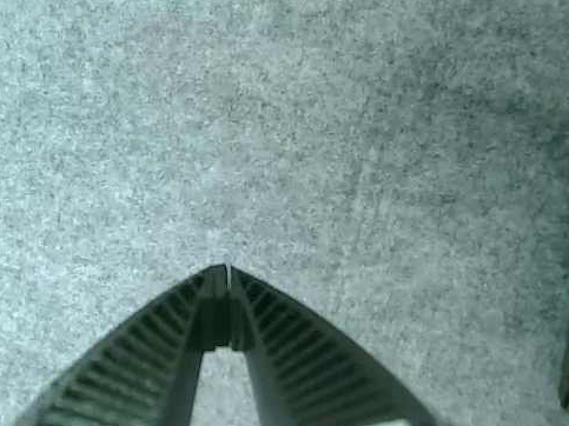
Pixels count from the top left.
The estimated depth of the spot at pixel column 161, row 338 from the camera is 10.5 cm.
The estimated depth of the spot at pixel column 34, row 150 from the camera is 26.2 cm.
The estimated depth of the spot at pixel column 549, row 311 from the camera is 25.1 cm.
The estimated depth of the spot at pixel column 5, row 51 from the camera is 25.7 cm.
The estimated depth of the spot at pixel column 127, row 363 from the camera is 9.7 cm.
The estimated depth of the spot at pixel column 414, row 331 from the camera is 25.6 cm.
